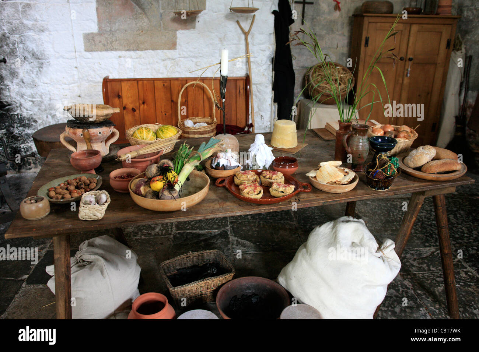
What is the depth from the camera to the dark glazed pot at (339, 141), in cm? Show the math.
Edges: (344, 122), (339, 160)
Physical size parallel to the image plane: about 27.6 cm
Size in the image = sqrt((344 - 339)^2 + (160 - 122)^2) = 38 px
Focal length: about 350 px
Distance from the camera = focal length * physical size / size in the image = 350 * 27.6 / 38 = 254.2 cm
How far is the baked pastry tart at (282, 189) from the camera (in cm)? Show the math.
Edges: (269, 189), (293, 191)
Physical size parallel to the image plane: about 13.7 cm
Size in the image = sqrt((293 - 269)^2 + (191 - 189)^2) = 24 px
Distance from the camera = focal length * physical size / size in the image = 350 * 13.7 / 24 = 199.8 cm
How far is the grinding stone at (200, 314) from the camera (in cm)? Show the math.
Edges: (177, 318), (218, 318)
Physical size parallel to the image plane: about 24.7 cm
Size in the image = 218 - 177 = 41 px
Distance from the camera = focal length * physical size / size in the image = 350 * 24.7 / 41 = 210.9 cm
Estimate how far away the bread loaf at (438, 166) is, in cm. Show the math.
Edges: (421, 168), (460, 163)
Physical size parallel to the image plane: about 25.5 cm
Size in the image = sqrt((460 - 421)^2 + (168 - 163)^2) = 39 px
Distance from the camera = focal length * physical size / size in the image = 350 * 25.5 / 39 = 228.8 cm
